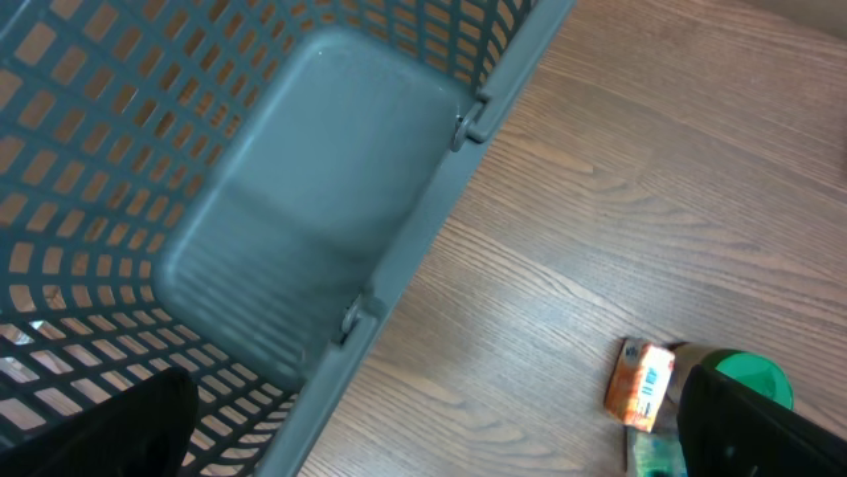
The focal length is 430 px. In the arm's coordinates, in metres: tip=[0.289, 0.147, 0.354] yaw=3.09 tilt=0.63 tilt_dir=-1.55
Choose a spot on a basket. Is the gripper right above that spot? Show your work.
Basket: at (245, 138)
Where the gripper would land: (440, 331)
Offset right in the picture ≈ -0.212 m
Offset up in the picture ≈ 0.201 m
Picture right, in the arm's axes = (cos(yaw), sin(yaw)) = (cos(3.09), sin(3.09)) = (-0.999, 0.052)
Picture up, in the arm's axes = (-sin(yaw), cos(yaw)) = (-0.052, -0.999)
Move = offset right × picture right + offset up × picture up = -0.212 × (-0.999, 0.052) + 0.201 × (-0.052, -0.999) = (0.201, -0.212) m
Target = tip + move = (0.289, 0.147) + (0.201, -0.212) = (0.490, -0.065) m
Length of the move = √(0.201² + (-0.212)²) = 0.292 m
Lined up (within 0.02 m)? 0.292 ≥ 0.02, so no
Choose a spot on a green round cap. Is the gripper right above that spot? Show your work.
Green round cap: at (745, 366)
Where the gripper would land: (440, 331)
Offset right in the picture ≈ 0.251 m
Offset up in the picture ≈ -0.022 m
Picture right, in the arm's axes = (cos(yaw), sin(yaw)) = (cos(3.09), sin(3.09)) = (-0.999, 0.052)
Picture up, in the arm's axes = (-sin(yaw), cos(yaw)) = (-0.052, -0.999)
Move = offset right × picture right + offset up × picture up = 0.251 × (-0.999, 0.052) + (-0.022) × (-0.052, -0.999) = (-0.250, 0.035) m
Target = tip + move = (0.289, 0.147) + (-0.250, 0.035) = (0.039, 0.182) m
Length of the move = √((-0.250)² + 0.035²) = 0.252 m
Lined up (within 0.02 m)? 0.252 ≥ 0.02, so no
